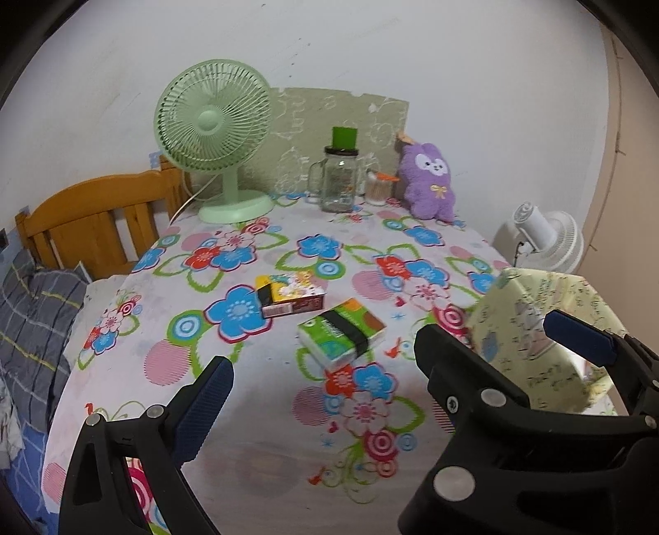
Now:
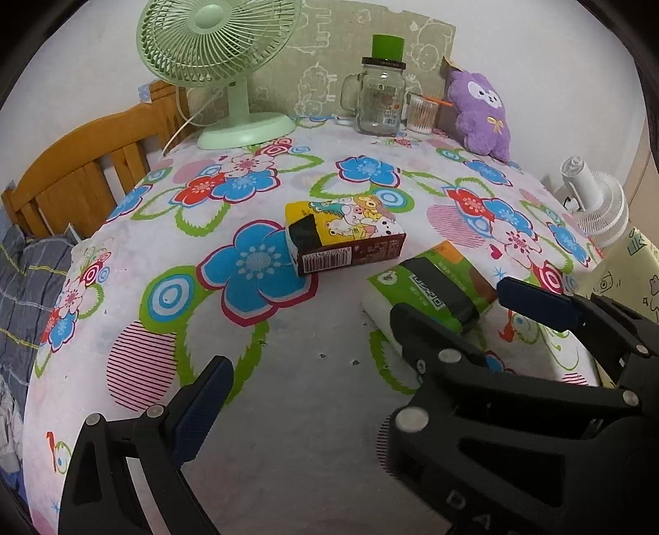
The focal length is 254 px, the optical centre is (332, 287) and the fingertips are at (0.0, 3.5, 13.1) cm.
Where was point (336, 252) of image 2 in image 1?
[282, 305]
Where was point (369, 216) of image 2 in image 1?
[303, 284]
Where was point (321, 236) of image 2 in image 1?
[273, 296]
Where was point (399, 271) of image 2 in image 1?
[317, 319]
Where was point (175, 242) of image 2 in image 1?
[188, 294]
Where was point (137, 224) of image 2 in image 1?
[158, 278]
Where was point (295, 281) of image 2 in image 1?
[260, 321]
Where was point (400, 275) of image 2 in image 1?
[317, 321]
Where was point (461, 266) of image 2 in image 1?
[358, 312]
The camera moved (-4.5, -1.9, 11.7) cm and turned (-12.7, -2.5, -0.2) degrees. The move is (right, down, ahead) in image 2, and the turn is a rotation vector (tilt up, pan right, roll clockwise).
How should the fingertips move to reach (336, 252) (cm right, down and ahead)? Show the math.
In image 1: (282, 305)
Lens distortion: small
Without the rotation = (282, 305) rotated by (12.7, 2.5, 0.2) degrees = (293, 248)
Disparity in x = 293 - 336 = -43 px
Pixels from centre = 293 - 332 = -39 px
Depth = (focal length * move right - pixels from centre * move ahead) / disparity = (254 * (-4.5) - (-39) * 11.7) / (-43) = (-1143 - (-456.3)) / (-43) = -686.7 / (-43) = 16.0 cm
Right of the camera = (x - centre x) * depth / focal length = (336 - 332) * 16.0 / 254 = 0.3 cm
Down from the camera = (y - centre y) * depth / focal length = (252 - 287) * 16.0 / 254 = -2.2 cm
From the fingertips = (right, down, depth) - fingertips = (0.3, -2.2, 16.0) - (0.0, 3.5, 13.1) = (0.3, -5.7, 2.9) cm
Between the fingers? no
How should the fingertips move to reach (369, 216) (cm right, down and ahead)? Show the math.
In image 1: (303, 284)
Lens distortion: small
Without the rotation = (303, 284) rotated by (12.7, 2.5, 0.2) degrees = (314, 227)
Disparity in x = 314 - 369 = -55 px
Pixels from centre = 314 - 332 = -18 px
Depth = (focal length * move right - pixels from centre * move ahead) / disparity = (254 * (-4.5) - (-18) * 11.7) / (-55) = (-1143 - (-210.6)) / (-55) = -932.4 / (-55) = 17.0 cm
Right of the camera: about 2.5 cm
Down from the camera: about -4.9 cm
From the fingertips = (right, down, depth) - fingertips = (2.5, -4.9, 17.0) - (0.0, 3.5, 13.1) = (2.5, -8.4, 3.9) cm
Between the fingers? no
